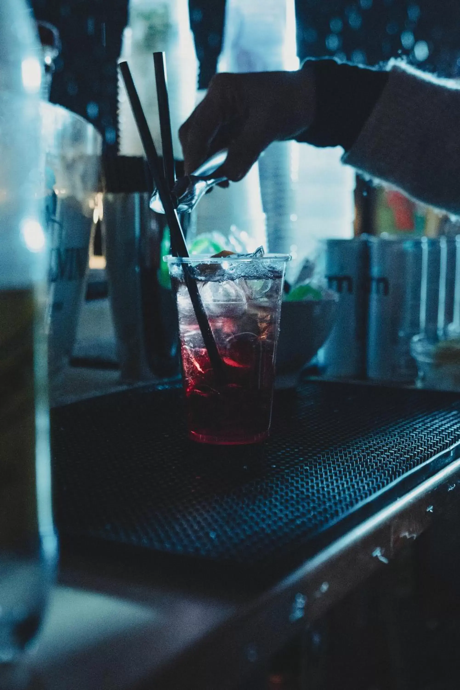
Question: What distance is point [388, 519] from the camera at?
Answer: The depth is 55.7 cm.

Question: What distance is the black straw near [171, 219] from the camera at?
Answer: The depth is 66.4 cm.

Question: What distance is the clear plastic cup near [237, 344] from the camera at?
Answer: The depth is 66.2 cm.

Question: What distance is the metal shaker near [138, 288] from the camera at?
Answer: The depth is 88.5 cm.

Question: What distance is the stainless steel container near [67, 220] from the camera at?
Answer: The depth is 82.9 cm.

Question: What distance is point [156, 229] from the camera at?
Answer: The depth is 87.9 cm.

